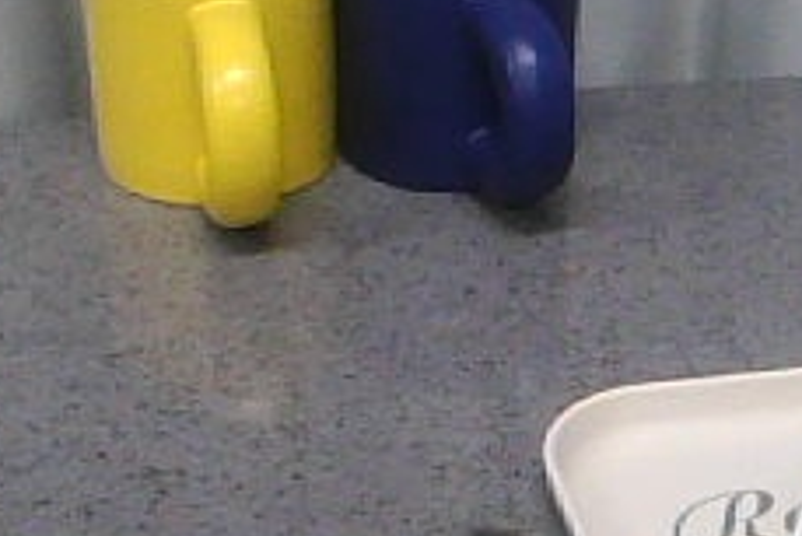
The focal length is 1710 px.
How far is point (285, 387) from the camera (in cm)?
49.9
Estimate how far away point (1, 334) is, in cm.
52.4
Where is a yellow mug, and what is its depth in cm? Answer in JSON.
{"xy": [197, 1], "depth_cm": 56.2}
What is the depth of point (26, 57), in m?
0.67
